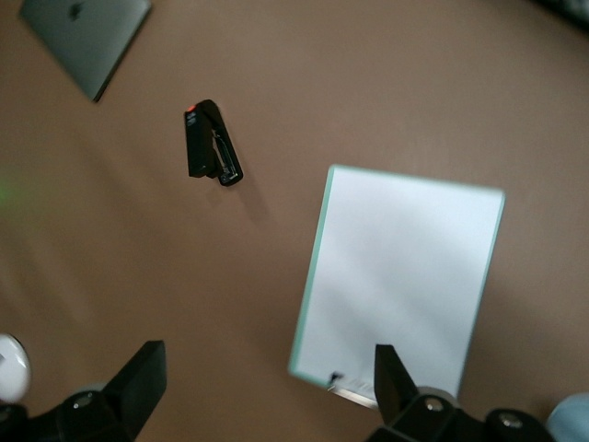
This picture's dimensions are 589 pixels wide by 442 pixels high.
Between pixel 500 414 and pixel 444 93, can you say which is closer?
pixel 500 414

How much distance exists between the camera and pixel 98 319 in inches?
26.75

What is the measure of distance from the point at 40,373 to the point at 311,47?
2.749 ft

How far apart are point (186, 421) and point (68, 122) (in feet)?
2.008

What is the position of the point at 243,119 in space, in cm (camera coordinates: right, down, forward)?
(-8.3, -16.1, 55.5)

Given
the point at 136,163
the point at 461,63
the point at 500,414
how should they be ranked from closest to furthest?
1. the point at 500,414
2. the point at 461,63
3. the point at 136,163

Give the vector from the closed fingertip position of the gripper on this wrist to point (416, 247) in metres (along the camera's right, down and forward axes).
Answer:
(0.164, -0.028, 0.292)

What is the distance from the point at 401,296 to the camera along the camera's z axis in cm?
46.3

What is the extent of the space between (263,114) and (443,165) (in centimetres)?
26.9

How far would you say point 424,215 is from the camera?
452 mm

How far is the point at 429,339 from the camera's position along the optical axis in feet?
1.475

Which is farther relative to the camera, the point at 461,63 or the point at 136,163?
the point at 136,163

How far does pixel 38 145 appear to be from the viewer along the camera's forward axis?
0.746 meters

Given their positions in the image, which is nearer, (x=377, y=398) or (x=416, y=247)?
(x=377, y=398)

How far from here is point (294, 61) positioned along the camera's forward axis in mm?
522

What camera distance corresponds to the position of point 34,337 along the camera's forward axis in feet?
2.473

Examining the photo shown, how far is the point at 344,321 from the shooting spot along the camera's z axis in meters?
0.492

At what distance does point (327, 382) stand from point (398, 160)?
1.057ft

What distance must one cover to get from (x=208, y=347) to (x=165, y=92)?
0.439 m

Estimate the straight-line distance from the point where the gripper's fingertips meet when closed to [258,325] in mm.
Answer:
399

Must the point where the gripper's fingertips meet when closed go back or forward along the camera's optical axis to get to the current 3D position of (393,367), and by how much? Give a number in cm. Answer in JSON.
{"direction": "back", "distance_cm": 3.8}

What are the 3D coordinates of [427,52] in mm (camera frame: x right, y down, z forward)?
(167, -217, 452)

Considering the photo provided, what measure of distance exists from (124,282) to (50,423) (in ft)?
1.986

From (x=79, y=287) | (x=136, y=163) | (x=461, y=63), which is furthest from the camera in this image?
(x=79, y=287)

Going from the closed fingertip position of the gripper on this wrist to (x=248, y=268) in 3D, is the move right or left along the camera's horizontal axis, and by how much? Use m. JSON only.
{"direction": "left", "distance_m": 0.065}

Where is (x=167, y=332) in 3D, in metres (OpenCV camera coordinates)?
(-0.223, 0.191, 0.615)

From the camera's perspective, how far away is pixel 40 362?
746 mm
